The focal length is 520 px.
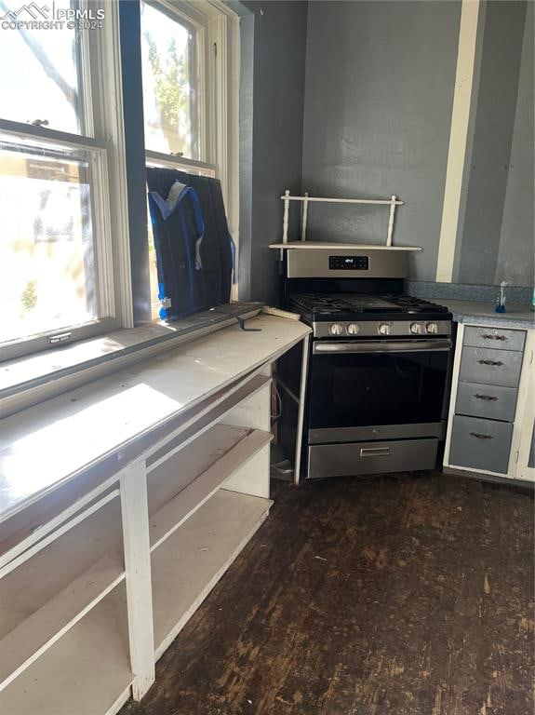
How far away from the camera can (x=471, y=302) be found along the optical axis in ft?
10.4

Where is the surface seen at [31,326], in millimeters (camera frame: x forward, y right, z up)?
(1688, -760, 100)

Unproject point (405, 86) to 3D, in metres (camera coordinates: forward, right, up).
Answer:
(3.14, 0.82, 1.62)

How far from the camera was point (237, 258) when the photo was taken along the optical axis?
2850mm

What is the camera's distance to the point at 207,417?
1.80 meters

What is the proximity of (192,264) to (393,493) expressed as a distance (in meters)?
1.51

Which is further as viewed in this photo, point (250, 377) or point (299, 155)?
point (299, 155)

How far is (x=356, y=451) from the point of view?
2.73 meters

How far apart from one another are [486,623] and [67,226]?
1.99 m

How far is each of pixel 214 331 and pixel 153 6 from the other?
1.34 metres

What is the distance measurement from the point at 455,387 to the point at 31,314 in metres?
2.07

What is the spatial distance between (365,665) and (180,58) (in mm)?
2487

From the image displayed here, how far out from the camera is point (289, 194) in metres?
3.27

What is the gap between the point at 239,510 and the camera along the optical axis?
2.33m

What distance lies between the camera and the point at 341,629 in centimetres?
177

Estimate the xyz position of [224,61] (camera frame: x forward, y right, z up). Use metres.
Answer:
(2.56, -0.21, 1.44)

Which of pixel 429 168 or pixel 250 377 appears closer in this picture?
pixel 250 377

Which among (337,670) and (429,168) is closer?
(337,670)

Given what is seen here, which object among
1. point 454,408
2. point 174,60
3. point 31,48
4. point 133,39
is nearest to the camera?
point 31,48

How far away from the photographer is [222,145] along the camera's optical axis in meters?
2.65

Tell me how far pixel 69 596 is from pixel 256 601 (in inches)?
32.8

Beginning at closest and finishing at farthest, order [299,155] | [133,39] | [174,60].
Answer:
1. [133,39]
2. [174,60]
3. [299,155]

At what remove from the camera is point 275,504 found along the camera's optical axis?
2531 mm
